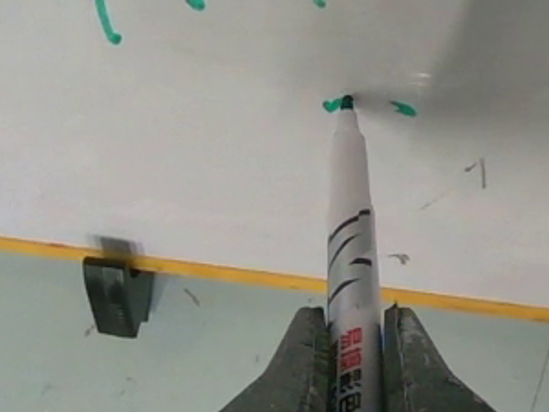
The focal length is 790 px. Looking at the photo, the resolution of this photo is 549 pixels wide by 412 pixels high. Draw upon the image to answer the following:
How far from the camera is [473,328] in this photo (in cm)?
25.0

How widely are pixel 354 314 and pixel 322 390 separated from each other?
31 mm

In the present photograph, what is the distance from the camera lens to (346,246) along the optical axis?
5.72 inches

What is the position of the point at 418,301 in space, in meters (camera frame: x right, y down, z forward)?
(0.044, 0.029, 0.233)

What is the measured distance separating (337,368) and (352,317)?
2.0 cm

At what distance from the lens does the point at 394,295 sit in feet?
0.77

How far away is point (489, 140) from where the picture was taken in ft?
0.61

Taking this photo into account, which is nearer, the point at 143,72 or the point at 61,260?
the point at 143,72

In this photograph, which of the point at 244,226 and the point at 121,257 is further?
the point at 121,257

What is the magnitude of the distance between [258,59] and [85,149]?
0.06 meters

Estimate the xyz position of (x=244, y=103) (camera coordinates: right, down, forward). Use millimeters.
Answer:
(-7, -25, 199)

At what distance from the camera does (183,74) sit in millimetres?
197

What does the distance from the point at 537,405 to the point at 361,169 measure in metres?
0.13

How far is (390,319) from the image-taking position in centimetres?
12.9

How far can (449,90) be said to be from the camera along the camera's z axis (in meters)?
0.18

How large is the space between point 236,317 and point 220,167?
7.0cm

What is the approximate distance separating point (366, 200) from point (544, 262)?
7.9 cm

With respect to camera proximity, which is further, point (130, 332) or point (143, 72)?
point (130, 332)

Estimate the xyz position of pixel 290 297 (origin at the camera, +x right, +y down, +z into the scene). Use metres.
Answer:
(0.006, 0.031, 0.263)

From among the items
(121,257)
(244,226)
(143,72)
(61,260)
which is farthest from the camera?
(61,260)

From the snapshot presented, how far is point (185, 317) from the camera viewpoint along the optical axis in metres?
0.27

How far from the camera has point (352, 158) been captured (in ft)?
0.55

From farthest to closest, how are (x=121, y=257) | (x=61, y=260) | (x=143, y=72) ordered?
(x=61, y=260) → (x=121, y=257) → (x=143, y=72)
